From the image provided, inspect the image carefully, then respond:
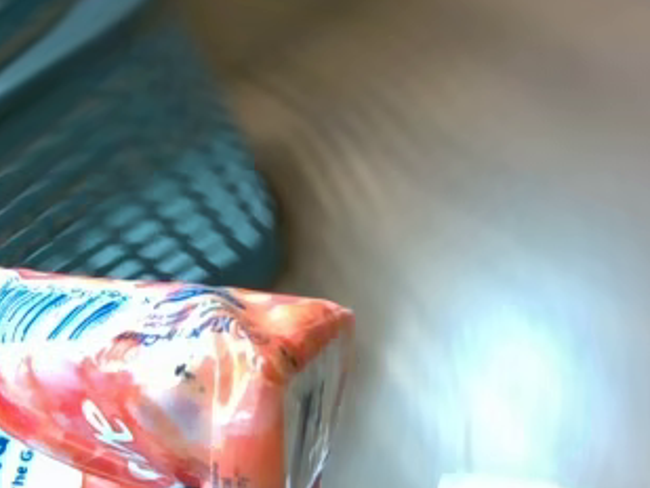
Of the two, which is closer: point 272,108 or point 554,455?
point 554,455

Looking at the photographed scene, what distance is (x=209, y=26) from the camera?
0.867 m

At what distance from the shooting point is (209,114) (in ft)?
1.760

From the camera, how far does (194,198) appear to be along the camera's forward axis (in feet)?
1.732

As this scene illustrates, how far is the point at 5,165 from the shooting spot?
44.4cm

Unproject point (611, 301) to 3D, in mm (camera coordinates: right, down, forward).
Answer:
(175, 37, 443)

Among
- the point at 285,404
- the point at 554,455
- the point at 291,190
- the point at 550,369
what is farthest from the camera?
the point at 291,190

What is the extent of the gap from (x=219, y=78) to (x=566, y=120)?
0.486 meters

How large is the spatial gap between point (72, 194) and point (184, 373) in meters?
0.444

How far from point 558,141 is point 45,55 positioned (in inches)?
14.90

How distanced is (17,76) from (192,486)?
0.393m

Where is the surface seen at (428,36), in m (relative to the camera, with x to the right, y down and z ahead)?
(0.103, -0.212, 0.727)

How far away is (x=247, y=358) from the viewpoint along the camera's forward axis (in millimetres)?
73

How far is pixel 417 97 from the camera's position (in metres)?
0.670

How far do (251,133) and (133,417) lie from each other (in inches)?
27.88

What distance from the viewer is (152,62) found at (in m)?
0.465

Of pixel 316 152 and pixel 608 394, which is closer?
pixel 608 394

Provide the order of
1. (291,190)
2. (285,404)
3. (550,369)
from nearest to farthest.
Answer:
(285,404), (550,369), (291,190)

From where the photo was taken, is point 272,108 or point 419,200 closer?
point 419,200

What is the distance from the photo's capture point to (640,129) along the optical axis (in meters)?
0.521

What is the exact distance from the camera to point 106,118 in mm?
460

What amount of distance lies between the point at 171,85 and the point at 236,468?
17.87 inches

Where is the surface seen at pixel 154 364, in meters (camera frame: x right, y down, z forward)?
(-0.021, 0.015, 0.080)
